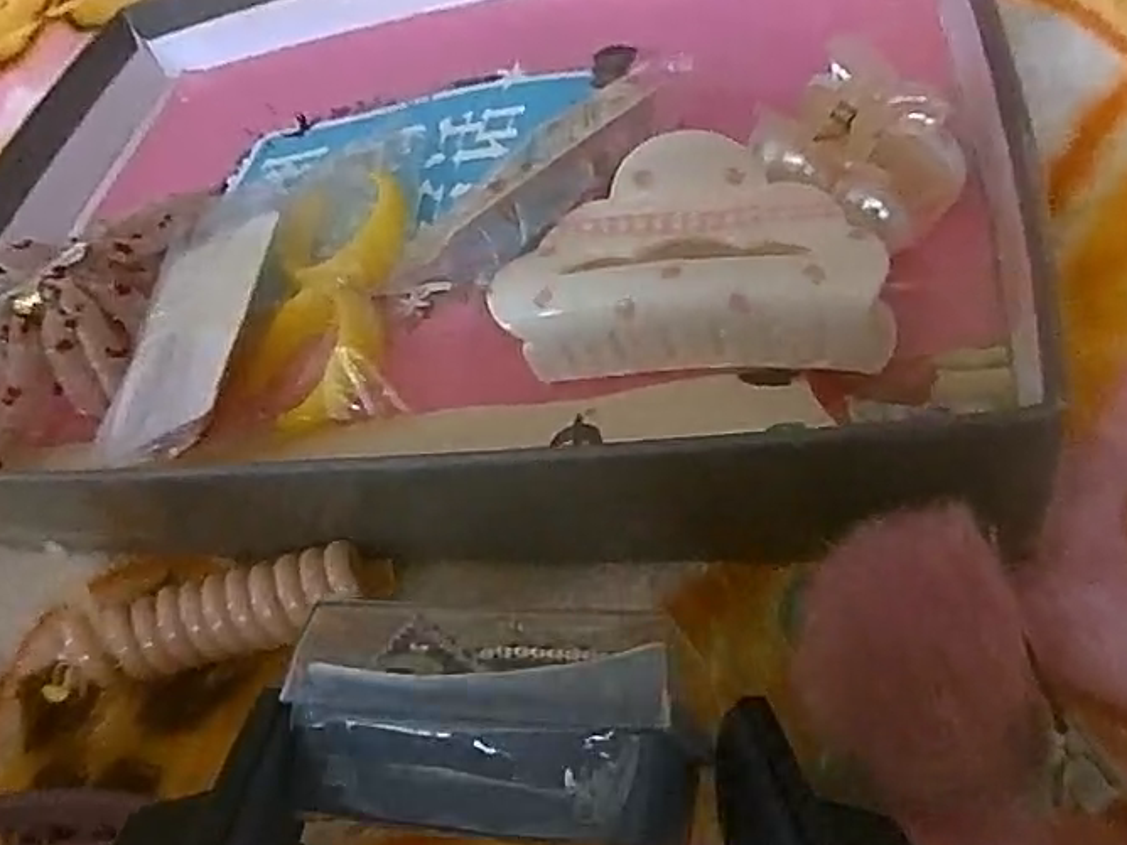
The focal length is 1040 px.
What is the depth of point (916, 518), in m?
0.14
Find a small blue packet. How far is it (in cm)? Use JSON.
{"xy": [490, 724], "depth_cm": 10.2}
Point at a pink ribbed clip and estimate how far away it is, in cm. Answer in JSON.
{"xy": [220, 614], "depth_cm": 19.6}
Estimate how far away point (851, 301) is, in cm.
17.2
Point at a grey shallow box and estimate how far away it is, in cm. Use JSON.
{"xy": [452, 513], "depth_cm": 17.8}
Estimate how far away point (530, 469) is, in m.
0.16
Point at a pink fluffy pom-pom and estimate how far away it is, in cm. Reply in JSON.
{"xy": [918, 663], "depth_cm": 13.2}
